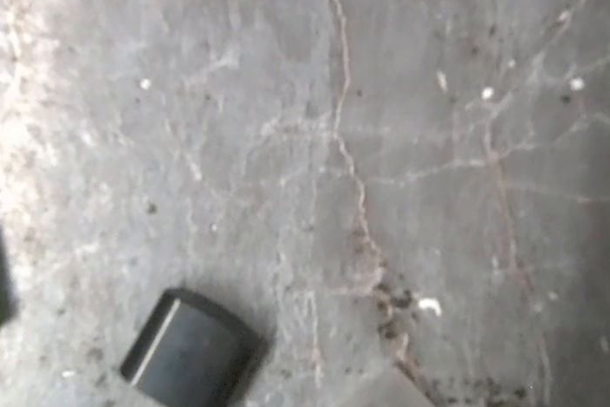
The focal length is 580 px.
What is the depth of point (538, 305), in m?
0.10
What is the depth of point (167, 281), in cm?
9.4
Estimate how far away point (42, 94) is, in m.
0.09
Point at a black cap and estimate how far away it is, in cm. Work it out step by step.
Location: (191, 355)
Edges: (143, 326), (239, 384)
Size in the image = sqrt((239 - 143)**2 + (384 - 326)**2) = 112 px
Real size ~ 1.6 cm
Depth = focal length * real size / size in the image = 580 * 1.6 / 112 = 8.3 cm
